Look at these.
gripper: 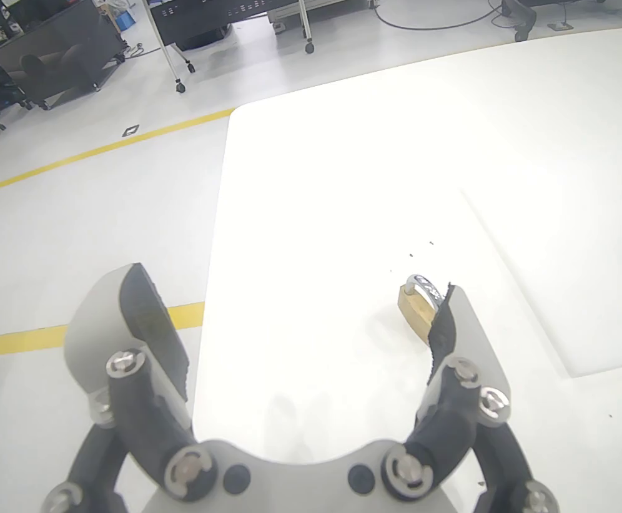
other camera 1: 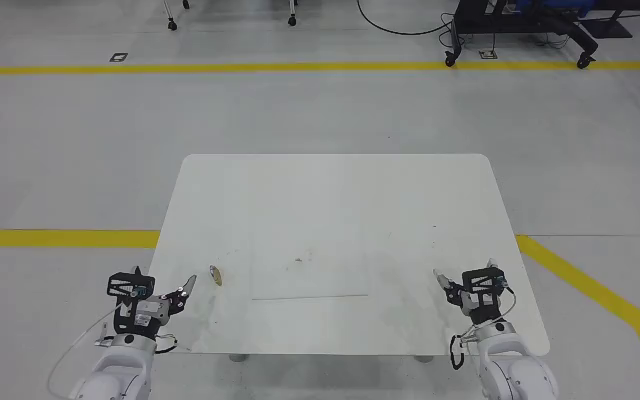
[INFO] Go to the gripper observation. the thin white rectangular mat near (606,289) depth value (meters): 0.23
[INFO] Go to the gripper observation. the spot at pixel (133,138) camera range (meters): 2.05
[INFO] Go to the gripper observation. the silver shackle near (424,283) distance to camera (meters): 0.19
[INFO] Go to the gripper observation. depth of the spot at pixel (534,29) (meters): 1.82
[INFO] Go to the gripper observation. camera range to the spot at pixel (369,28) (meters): 2.36
